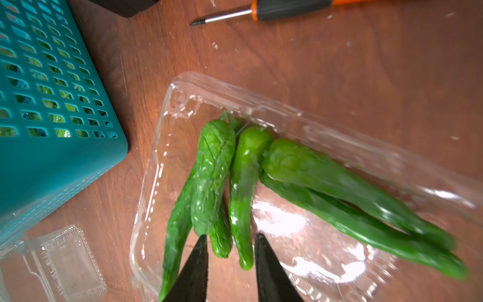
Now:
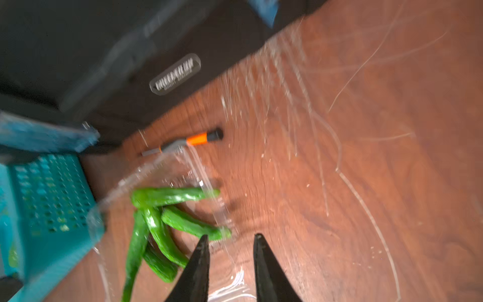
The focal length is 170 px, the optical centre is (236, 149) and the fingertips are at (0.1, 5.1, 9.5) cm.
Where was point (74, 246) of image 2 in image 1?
[84, 167]
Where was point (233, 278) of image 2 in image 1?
[344, 267]
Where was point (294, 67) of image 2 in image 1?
out of view
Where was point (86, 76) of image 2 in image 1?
out of view
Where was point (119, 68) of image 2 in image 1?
out of view
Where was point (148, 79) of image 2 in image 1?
out of view
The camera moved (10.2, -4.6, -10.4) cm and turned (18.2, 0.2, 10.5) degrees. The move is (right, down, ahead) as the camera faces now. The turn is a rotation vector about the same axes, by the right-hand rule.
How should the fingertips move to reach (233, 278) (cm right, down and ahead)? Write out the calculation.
Match in image 1: (344, 267)
Lens distortion: small
With the camera's turn undone = (344, 267) rotated by (-18.2, -0.2, -10.5) degrees = (410, 339)
Shift in x = 410 - 233 = 177 px
Pixels from centre = 410 - 236 = 174 px
Depth = (focal length * move right - pixels from centre * move ahead) / shift = (170 * 10.2 - 174 * (-10.4)) / 177 = (1734 - (-1809.6)) / 177 = 3543.6 / 177 = 20.0 cm
Right of the camera ≈ -0.3 cm
Down from the camera ≈ 14.2 cm
Offset = (right, down, depth) - fingertips = (-0.3, 14.2, 20.0) - (0.1, 5.1, 9.5) = (-0.4, 9.1, 10.5) cm
If I closed now, would that point be between the fingertips? no
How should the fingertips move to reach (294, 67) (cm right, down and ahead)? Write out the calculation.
Match in image 1: out of view, so can't triangulate
Depth by eye ≈ 19.2 cm
Right of the camera ≈ 6.6 cm
Down from the camera ≈ -8.7 cm
Offset = (right, down, depth) - fingertips = (6.6, -8.7, 19.2) - (0.1, 5.1, 9.5) = (6.5, -13.8, 9.7) cm
If I closed now, would that point be between the fingertips? no
